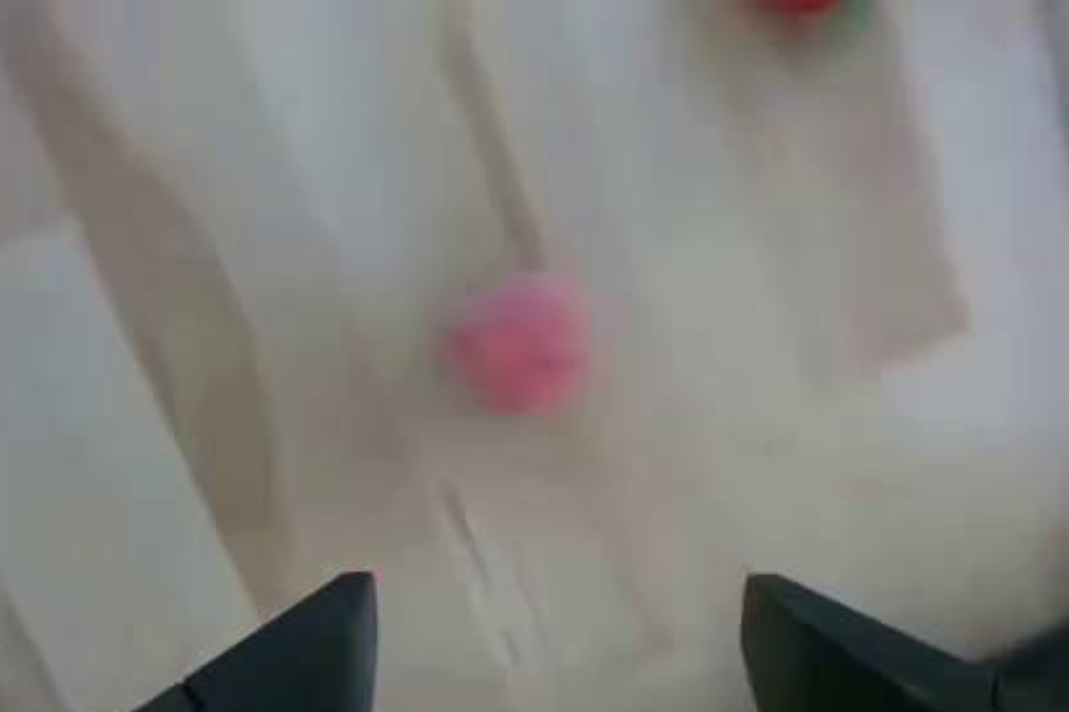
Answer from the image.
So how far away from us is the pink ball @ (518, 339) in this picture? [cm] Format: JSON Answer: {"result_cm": 18.0}
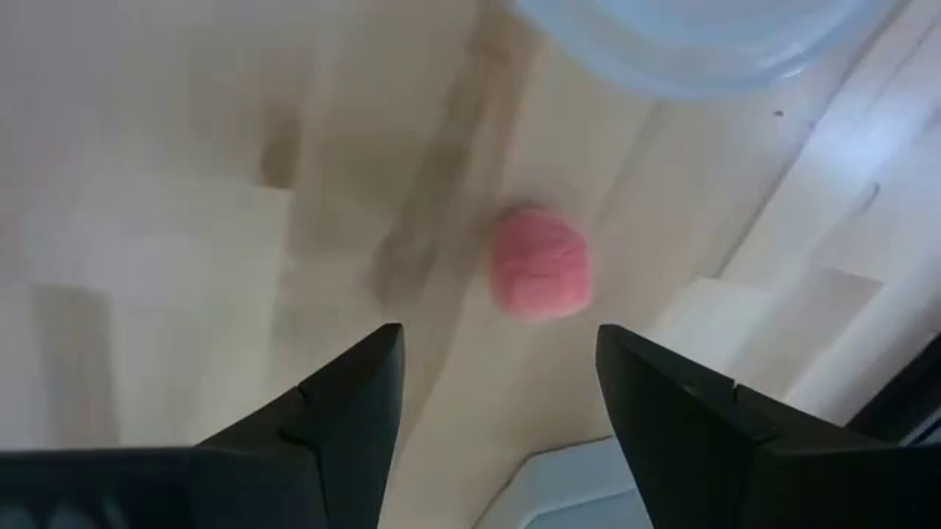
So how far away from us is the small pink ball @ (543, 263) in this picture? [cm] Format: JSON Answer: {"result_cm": 13.4}
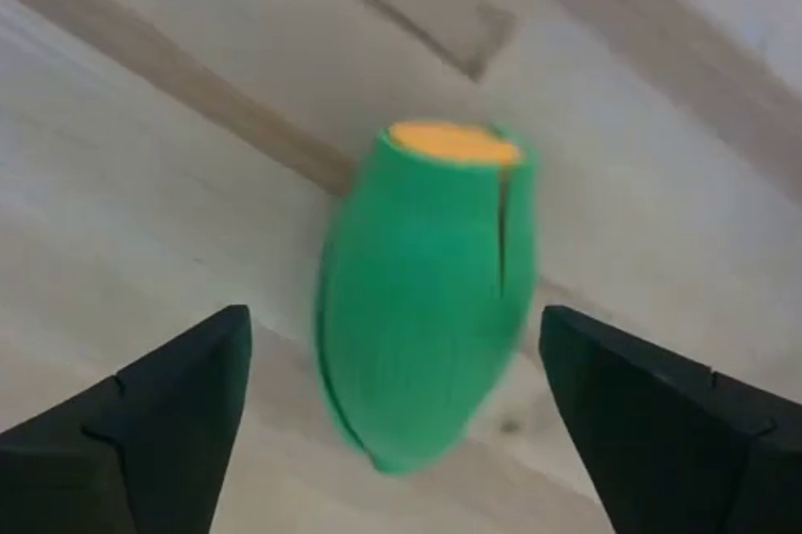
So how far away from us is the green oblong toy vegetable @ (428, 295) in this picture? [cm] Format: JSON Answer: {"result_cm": 10.9}
